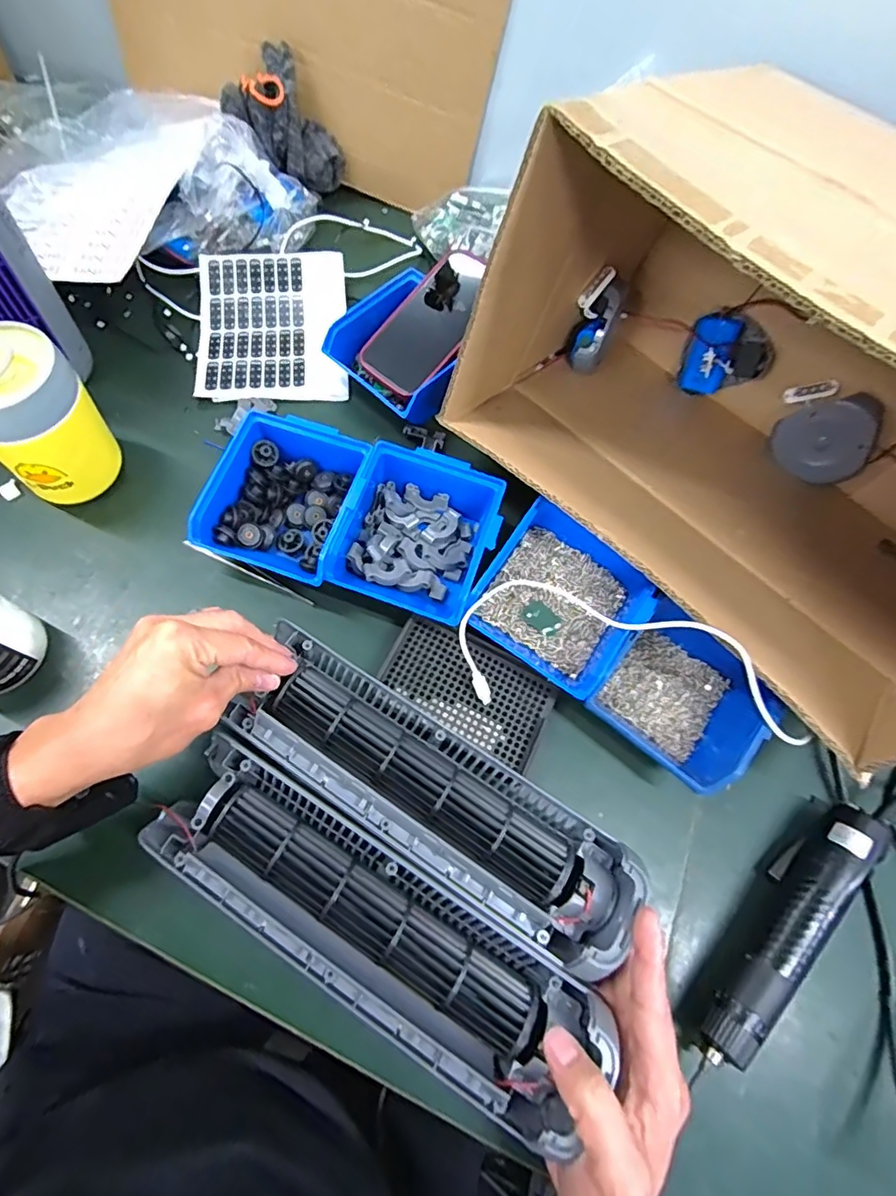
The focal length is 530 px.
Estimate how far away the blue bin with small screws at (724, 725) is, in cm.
41.2
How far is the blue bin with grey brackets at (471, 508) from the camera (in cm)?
45.2
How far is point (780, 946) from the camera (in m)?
0.349
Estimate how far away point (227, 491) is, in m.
0.430
